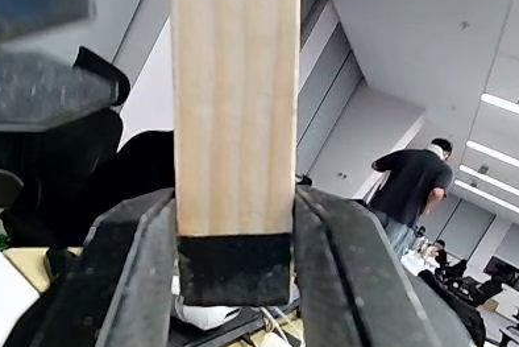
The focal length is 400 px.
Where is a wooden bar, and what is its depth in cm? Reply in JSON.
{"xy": [232, 29], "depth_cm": 9.0}
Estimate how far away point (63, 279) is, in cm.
6.4
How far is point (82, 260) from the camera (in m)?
0.067
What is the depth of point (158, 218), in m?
0.084
